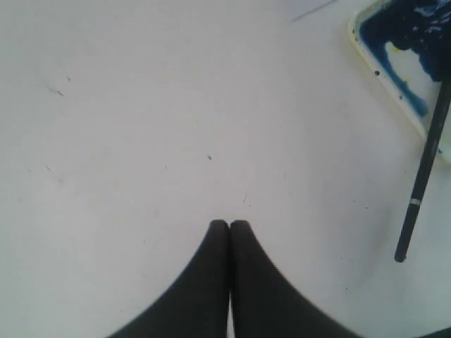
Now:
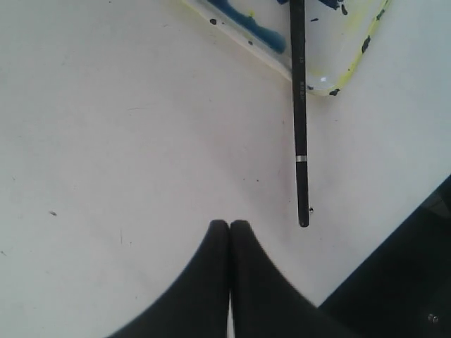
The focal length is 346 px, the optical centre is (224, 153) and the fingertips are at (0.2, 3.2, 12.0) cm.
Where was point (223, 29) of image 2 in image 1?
[382, 80]
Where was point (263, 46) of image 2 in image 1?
[410, 105]
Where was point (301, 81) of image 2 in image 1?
[434, 141]
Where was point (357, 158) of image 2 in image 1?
out of view
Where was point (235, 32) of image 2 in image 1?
[391, 86]
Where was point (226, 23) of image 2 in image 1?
[386, 77]
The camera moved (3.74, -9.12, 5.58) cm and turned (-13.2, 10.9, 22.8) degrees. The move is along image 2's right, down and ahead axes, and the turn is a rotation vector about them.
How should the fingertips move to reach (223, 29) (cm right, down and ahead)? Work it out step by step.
Same point in image 1: (382, 80)
Lens distortion: small
Corrected for the turn = (382, 80) rotated by (13.2, -10.9, -22.8) degrees = (263, -47)
Disparity in y = -47 − 29 = -76 px
Pixels from centre = -47 − 153 = -200 px
Depth = (focal length × move down − pixels from centre × move ahead) ÷ disparity = (346 × (-9.12) − (-200) × 5.58) ÷ (-76) = (-3155.52 − (-1116)) ÷ (-76) = -2039.52 ÷ (-76) = 26.8 cm
Right of the camera = (x − centre x) × depth ÷ focal length = (223 − 224) × 26.8 ÷ 346 = -0.1 cm
Down from the camera = (y − centre y) × depth ÷ focal length = (29 − 153) × 26.8 ÷ 346 = -9.6 cm
Offset = (right, down, depth) − fingertips = (-0.1, -9.6, 26.8) − (0.2, 3.2, 12.0) = (-0.3, -12.8, 14.8) cm
If I closed now, would that point be between the fingertips? no
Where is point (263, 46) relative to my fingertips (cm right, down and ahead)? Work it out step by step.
Same point in image 1: (410, 105)
Lens distortion: small
Corrected for the turn = (410, 105) rotated by (13.2, -10.9, -22.8) degrees = (297, -30)
Disparity in y = -30 − 46 = -76 px
Pixels from centre = -30 − 153 = -183 px
Depth = (focal length × move down − pixels from centre × move ahead) ÷ disparity = (346 × (-9.12) − (-183) × 5.58) ÷ (-76) = (-3155.52 − (-1021.14)) ÷ (-76) = -2134.38 ÷ (-76) = 28.1 cm
Right of the camera = (x − centre x) × depth ÷ focal length = (263 − 224) × 28.1 ÷ 346 = 3.2 cm
Down from the camera = (y − centre y) × depth ÷ focal length = (46 − 153) × 28.1 ÷ 346 = -8.7 cm
Offset = (right, down, depth) − fingertips = (3.2, -8.7, 28.1) − (0.2, 3.2, 12.0) = (3.0, -11.9, 16.1) cm
If I closed now, would that point be between the fingertips? no
